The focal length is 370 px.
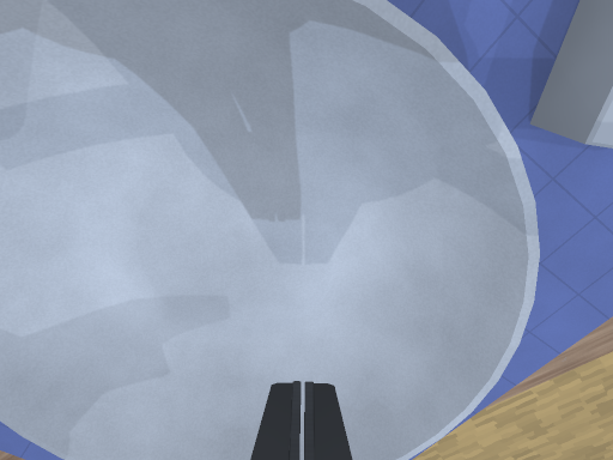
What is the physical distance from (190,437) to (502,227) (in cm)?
14.8

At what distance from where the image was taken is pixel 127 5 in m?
0.084

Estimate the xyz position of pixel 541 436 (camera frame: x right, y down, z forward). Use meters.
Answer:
(0.727, 0.638, 1.154)

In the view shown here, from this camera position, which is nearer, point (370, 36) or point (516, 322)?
point (370, 36)

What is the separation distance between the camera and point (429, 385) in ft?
0.458

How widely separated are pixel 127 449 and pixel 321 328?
92mm

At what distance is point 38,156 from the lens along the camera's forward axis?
0.376 ft

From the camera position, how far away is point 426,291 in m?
0.137

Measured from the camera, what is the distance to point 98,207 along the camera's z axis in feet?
0.444

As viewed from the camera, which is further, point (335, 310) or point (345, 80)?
point (335, 310)

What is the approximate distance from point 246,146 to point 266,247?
1.56 inches

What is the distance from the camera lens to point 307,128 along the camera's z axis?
0.396 feet

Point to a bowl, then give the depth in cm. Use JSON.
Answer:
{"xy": [249, 225], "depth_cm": 14.1}

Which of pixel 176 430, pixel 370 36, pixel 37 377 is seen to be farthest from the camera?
pixel 176 430

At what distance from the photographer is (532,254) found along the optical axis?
10.1 cm

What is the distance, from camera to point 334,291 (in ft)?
0.506

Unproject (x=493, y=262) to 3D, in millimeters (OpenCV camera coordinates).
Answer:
(57, 10, 113)

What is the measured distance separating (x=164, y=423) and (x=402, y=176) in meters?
0.140
